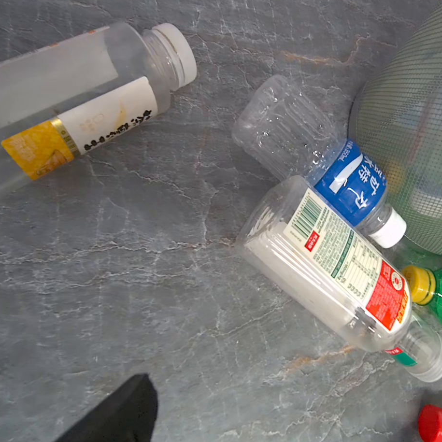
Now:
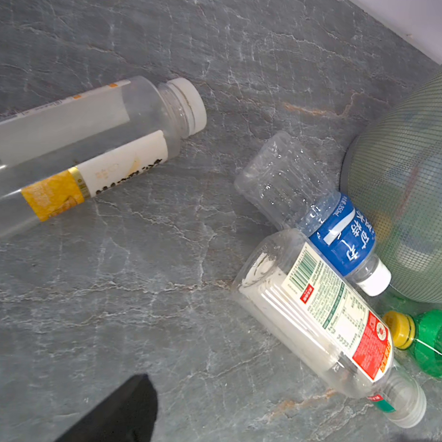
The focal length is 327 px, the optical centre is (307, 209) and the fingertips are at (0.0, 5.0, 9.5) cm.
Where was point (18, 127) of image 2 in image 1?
out of view
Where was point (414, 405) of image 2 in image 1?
[437, 358]
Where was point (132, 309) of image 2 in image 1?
[135, 269]
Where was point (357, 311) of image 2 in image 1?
[369, 260]
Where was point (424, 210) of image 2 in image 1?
[439, 145]
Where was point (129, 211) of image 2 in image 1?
[125, 170]
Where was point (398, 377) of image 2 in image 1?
[419, 332]
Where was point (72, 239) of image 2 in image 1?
[68, 200]
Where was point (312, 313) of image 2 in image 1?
[320, 261]
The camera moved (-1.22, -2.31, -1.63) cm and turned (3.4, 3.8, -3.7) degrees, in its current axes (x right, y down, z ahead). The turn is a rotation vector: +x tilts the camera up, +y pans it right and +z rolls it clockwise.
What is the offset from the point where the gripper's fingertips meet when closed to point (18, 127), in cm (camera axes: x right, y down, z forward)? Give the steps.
In image 1: out of view, so can't triangulate
Depth by eye ≈ 18.1 cm
Right of the camera ≈ -16.1 cm
Down from the camera ≈ -4.3 cm
Offset = (right, down, depth) - fingertips = (-16.1, -4.3, 18.1) - (0.0, 5.0, 9.5) = (-16.1, -9.3, 8.6) cm
If I closed now, would that point be between the fingertips? no
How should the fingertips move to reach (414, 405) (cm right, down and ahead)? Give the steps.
In image 1: (437, 358)
Lens distortion: small, but non-square pixels can throw off triangulation
Depth by eye ≈ 29.2 cm
Right of the camera ≈ 9.6 cm
Down from the camera ≈ 16.4 cm
Offset = (right, down, depth) - fingertips = (9.6, 16.4, 29.2) - (0.0, 5.0, 9.5) = (9.6, 11.4, 19.7) cm
If I closed now, would that point be between the fingertips? no
